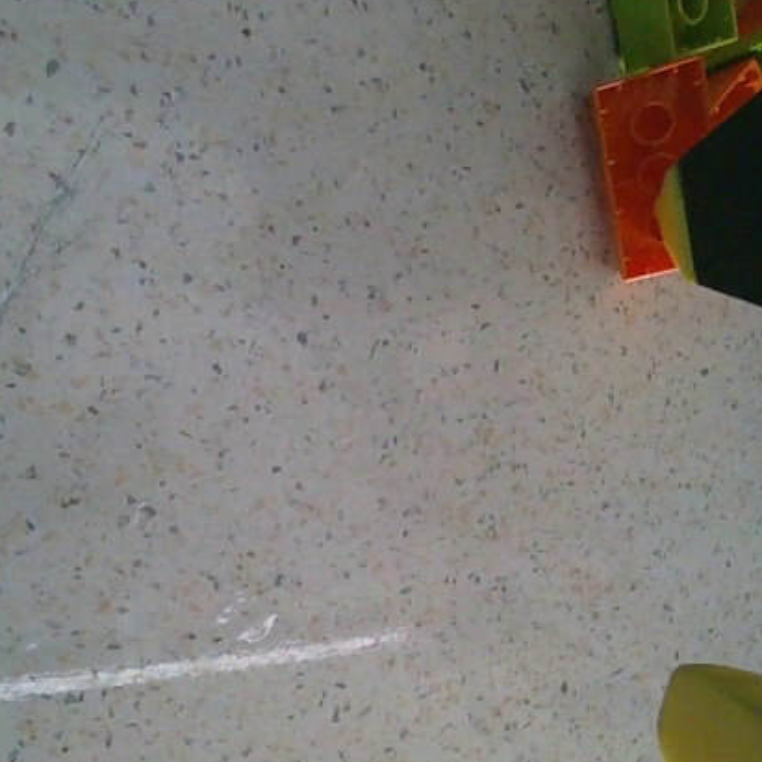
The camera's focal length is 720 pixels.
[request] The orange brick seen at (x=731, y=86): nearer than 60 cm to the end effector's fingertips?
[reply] Yes.
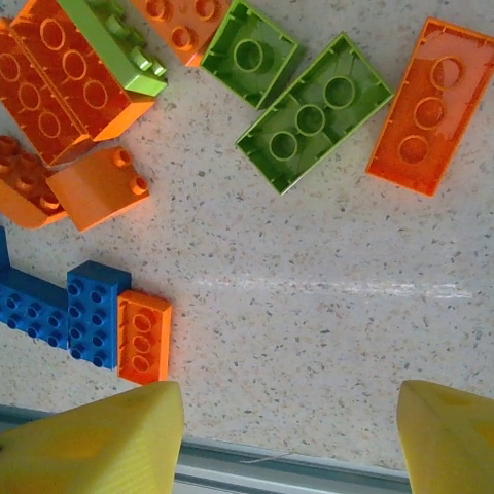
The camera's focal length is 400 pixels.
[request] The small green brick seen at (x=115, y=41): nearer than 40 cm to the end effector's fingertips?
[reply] Yes.
